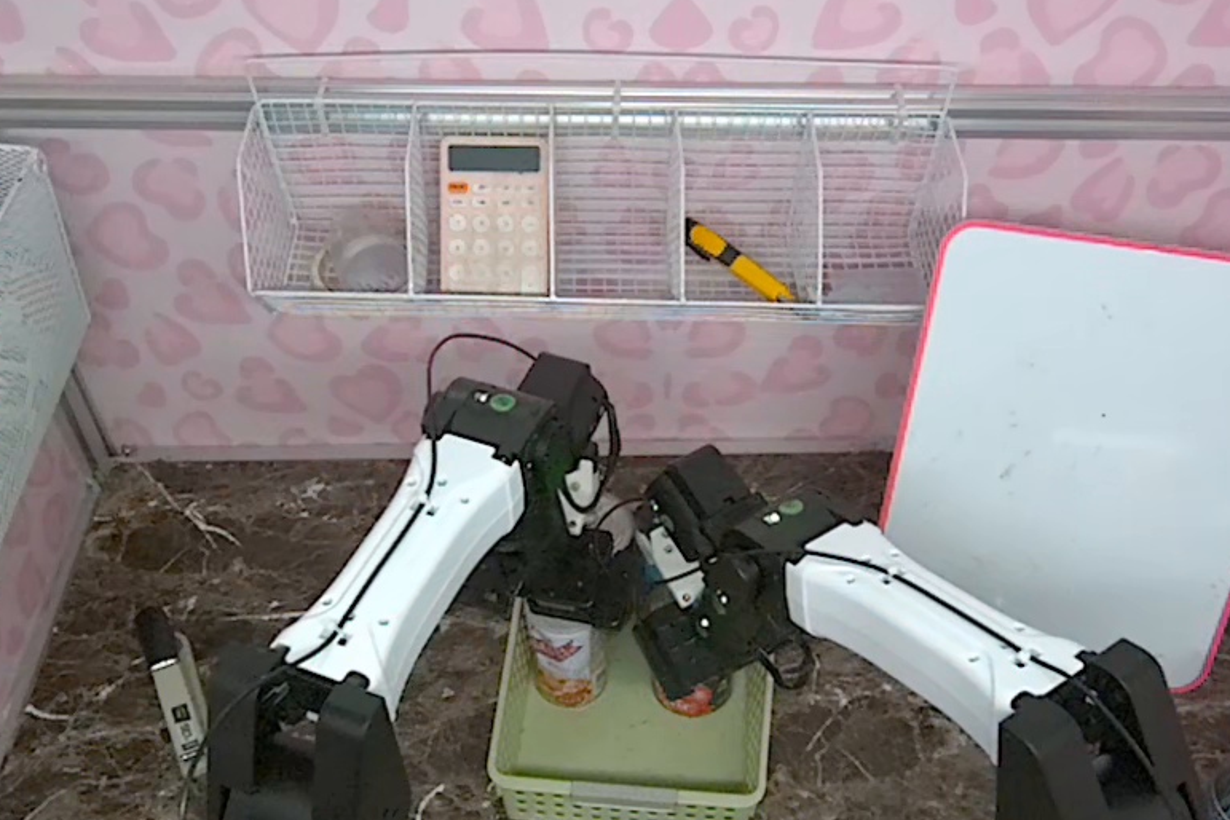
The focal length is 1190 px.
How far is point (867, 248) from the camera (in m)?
1.045
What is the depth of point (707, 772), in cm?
100.0
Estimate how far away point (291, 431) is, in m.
1.259
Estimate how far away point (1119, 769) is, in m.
0.618
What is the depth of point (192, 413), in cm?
123.9
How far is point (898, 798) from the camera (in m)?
0.981
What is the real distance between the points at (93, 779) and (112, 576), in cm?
22.5
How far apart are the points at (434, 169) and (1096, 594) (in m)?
0.624
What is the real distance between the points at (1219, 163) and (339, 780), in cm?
91.6
